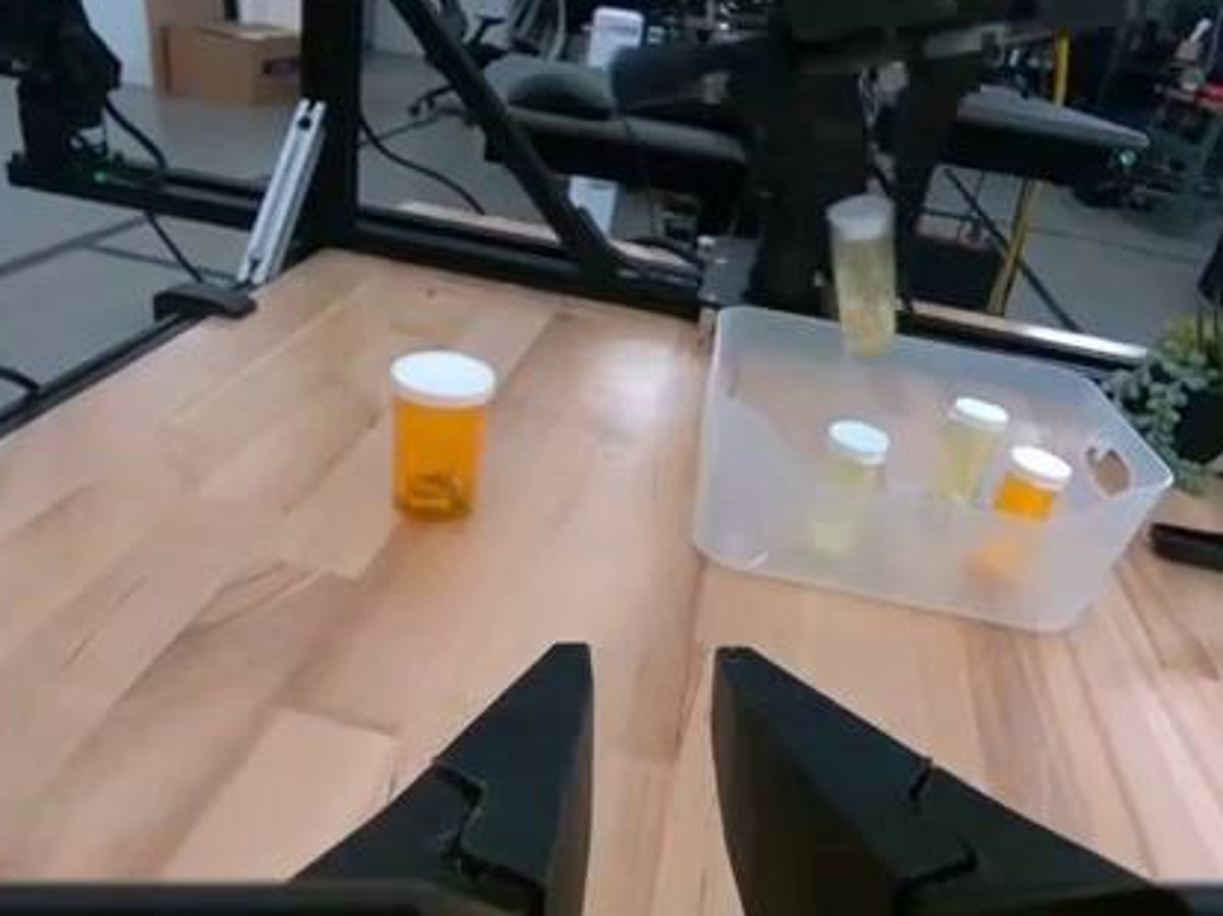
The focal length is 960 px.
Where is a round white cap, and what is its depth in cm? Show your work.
Position in the image: (444, 379)
Endpoints: (391, 379), (494, 379)
Apparent span = 494 - 391 = 103 px
Physical span ≈ 4.5 cm
Depth = focal length · physical span / apparent span = 960 · 4.5 / 103 = 41.9 cm
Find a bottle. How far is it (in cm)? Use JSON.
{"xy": [976, 421], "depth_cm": 46.3}
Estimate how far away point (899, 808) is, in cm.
6.8
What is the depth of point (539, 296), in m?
0.726
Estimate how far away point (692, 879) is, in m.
0.290
